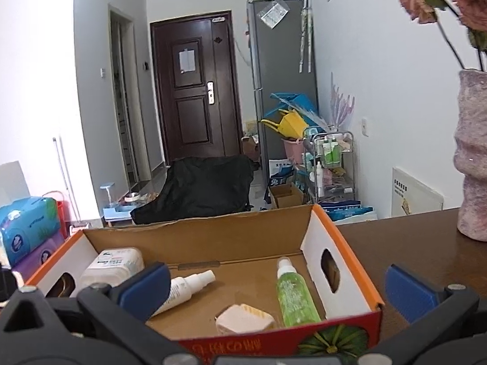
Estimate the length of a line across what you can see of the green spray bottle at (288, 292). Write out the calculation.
Physical size ~ 3.1 cm
Endpoints: (277, 295), (308, 288)
Size in pixels = sqrt((308 - 277)**2 + (295 - 288)**2) = 32 px
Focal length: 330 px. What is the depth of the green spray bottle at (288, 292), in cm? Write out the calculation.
Depth = focal length * physical size / size in pixels = 330 * 3.1 / 32 = 32.0 cm
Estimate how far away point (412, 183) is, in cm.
124.1
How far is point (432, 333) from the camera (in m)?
0.064
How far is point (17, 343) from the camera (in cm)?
4.8
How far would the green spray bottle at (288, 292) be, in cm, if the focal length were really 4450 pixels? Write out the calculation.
Depth = focal length * physical size / size in pixels = 4450 * 3.1 / 32 = 431.1 cm
